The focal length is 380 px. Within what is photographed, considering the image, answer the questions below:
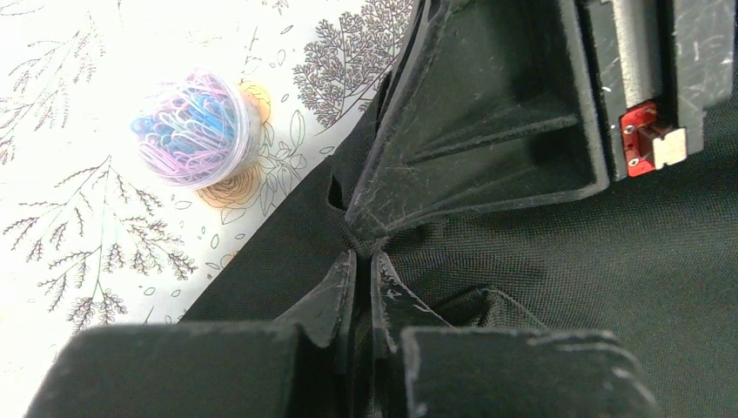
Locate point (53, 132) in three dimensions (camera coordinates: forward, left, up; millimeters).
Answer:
(204, 175, 44)

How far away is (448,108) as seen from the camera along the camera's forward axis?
0.105 meters

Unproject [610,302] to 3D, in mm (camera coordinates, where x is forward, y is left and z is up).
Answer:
(170, -110, -41)

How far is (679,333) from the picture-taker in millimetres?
182

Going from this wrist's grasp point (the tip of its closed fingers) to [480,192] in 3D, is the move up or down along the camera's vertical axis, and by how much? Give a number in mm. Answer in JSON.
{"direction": "up", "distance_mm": 25}

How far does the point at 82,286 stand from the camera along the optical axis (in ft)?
0.715

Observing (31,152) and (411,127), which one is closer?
(411,127)

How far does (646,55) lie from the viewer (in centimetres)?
8.1

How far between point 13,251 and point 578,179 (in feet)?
0.936

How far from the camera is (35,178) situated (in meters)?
0.207

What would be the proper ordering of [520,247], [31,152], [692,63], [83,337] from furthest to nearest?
[31,152]
[520,247]
[692,63]
[83,337]

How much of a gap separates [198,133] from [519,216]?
0.492 feet

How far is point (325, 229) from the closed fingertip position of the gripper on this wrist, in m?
0.026

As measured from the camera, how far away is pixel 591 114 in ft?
0.295

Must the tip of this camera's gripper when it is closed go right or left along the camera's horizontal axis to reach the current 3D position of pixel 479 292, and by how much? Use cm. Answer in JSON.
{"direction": "right", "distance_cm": 4.8}

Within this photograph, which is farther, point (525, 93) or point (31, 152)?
point (31, 152)

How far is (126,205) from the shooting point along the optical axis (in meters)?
0.213

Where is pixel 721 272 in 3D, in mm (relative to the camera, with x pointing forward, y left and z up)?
(170, -161, -27)

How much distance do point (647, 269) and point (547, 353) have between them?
17.5cm

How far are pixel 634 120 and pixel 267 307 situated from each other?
146mm

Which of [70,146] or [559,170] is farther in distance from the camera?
[70,146]

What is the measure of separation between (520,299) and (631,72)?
10.6 centimetres

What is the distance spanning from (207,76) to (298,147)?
0.065 metres

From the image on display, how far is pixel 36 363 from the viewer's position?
0.222 m

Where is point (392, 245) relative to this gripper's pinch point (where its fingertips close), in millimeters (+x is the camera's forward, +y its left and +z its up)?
(2, -11, 6)

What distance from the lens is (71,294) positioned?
8.58 inches

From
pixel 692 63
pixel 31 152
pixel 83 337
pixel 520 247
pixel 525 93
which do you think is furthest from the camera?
pixel 31 152
